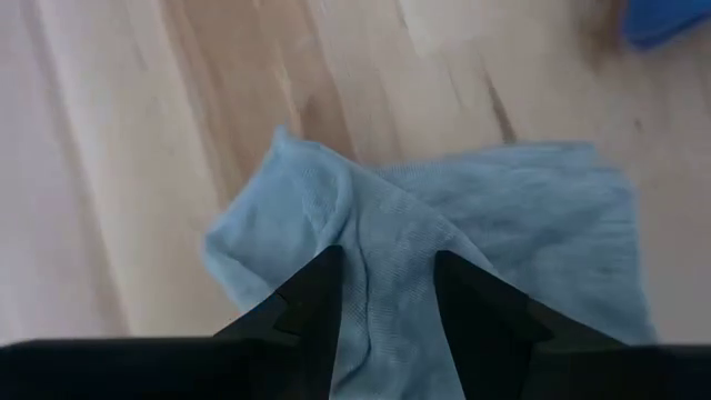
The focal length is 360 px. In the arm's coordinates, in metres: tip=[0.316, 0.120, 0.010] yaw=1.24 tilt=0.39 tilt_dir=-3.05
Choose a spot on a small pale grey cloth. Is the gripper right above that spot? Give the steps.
Small pale grey cloth: pixel (446, 240)
Where the gripper would land: (392, 262)
Gap right in the image: about 0.016 m
Gap up in the image: about 0.006 m
Image right, in the arm's axes = (cos(yaw), sin(yaw)) = (cos(1.24), sin(1.24)) = (0.325, 0.946)
Image up, in the arm's axes = (-sin(yaw), cos(yaw)) = (-0.946, 0.325)
Move = gap right * image right + gap up * image up = 0.016 * (0.325, 0.946) + 0.006 * (-0.946, 0.325) = (0.000, 0.017) m
Target = tip + move = (0.316, 0.120) + (0.000, 0.017) = (0.316, 0.137) m
Distance to move = sqrt(0.000^2 + 0.017^2) = 0.017 m
Lined up (within 0.02 m)? 0.017 < 0.02, so yes
